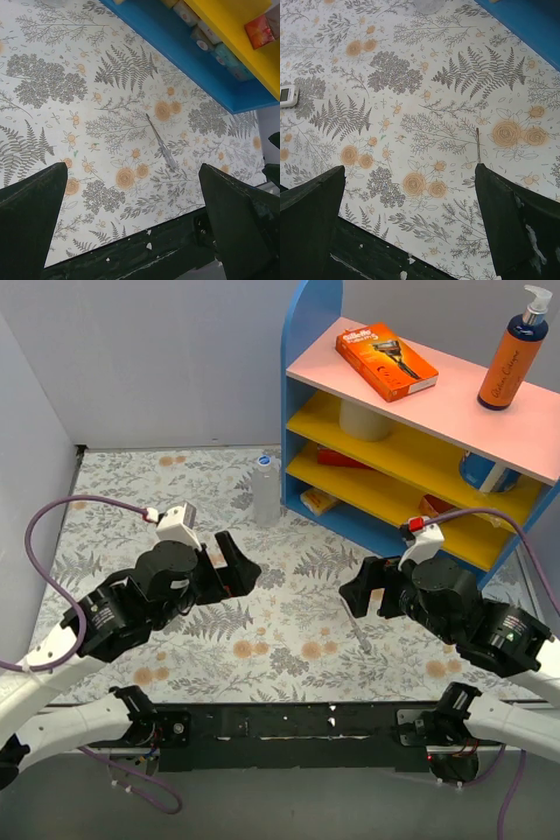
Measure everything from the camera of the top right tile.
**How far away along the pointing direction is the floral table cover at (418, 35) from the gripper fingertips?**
It's 37.1cm.

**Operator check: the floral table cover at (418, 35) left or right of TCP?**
Right.

